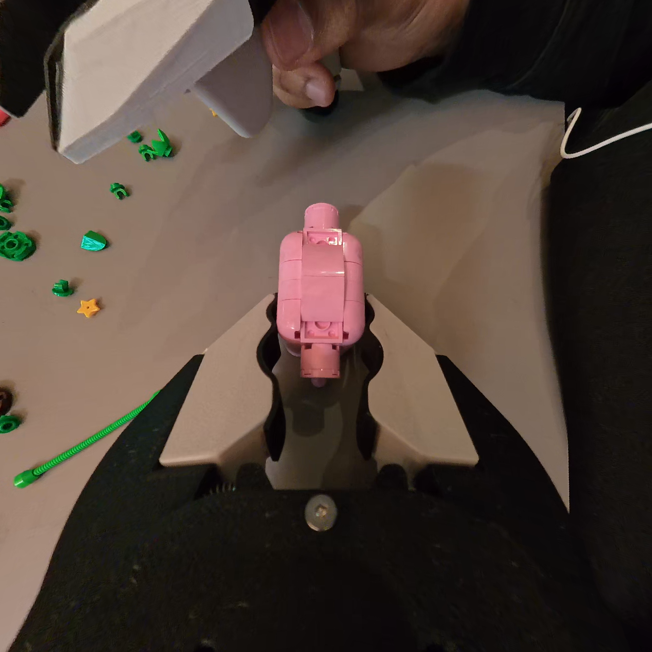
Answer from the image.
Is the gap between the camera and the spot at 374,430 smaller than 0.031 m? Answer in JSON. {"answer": false}
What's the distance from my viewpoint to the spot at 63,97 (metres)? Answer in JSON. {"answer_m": 0.068}
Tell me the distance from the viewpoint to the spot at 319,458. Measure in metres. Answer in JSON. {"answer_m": 0.137}
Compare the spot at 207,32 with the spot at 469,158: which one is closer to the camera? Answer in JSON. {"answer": "spot at 207,32"}
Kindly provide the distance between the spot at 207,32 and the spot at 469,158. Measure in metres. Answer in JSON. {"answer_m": 0.176}
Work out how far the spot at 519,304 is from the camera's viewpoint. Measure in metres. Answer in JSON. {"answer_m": 0.163}
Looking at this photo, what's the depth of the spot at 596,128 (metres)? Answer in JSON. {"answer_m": 0.168}
